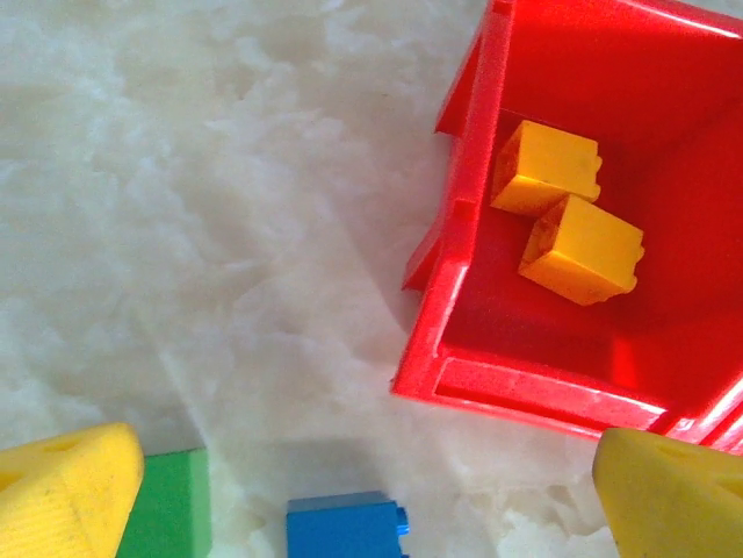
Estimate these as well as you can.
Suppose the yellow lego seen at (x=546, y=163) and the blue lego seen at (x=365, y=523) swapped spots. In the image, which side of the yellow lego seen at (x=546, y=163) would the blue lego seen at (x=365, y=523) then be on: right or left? Right
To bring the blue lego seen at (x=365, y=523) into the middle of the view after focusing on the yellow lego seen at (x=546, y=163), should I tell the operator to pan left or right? Left
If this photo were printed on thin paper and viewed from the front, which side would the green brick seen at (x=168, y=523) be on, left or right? Left
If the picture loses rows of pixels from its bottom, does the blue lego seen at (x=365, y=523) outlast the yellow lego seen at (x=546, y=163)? No
